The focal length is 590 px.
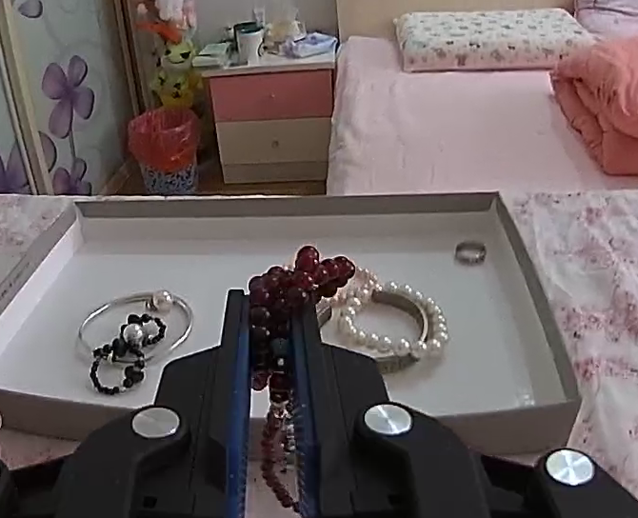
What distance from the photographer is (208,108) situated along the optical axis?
7.043 feet

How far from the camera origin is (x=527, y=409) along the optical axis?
0.791 feet

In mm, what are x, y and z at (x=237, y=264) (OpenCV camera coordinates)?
(-57, 4, 412)

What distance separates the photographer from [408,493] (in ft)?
0.231

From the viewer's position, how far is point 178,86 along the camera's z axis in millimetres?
2119

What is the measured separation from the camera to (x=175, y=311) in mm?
372

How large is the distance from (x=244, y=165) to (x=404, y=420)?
6.945 ft

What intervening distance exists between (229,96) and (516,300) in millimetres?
1818

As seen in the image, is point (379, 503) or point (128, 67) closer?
point (379, 503)

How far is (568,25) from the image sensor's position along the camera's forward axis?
5.826 ft

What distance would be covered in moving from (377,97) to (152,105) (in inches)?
45.37

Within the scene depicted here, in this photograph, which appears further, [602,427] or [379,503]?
[602,427]

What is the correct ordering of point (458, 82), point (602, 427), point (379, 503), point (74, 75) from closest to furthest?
point (379, 503) → point (602, 427) → point (458, 82) → point (74, 75)

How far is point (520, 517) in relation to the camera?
71 millimetres

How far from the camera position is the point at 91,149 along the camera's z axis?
199.5 cm

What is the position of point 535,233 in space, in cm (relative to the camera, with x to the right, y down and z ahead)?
(16.3, -1.5, 42.2)

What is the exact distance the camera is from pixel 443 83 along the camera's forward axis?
64.53 inches

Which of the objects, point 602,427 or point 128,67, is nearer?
point 602,427

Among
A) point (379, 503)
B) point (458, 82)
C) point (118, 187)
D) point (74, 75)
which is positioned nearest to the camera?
point (379, 503)

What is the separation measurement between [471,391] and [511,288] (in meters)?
0.089

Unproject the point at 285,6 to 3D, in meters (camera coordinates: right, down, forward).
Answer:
(-0.123, -0.972, 2.122)

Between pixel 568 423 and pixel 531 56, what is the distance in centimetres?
168.5

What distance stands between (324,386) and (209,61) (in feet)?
6.846
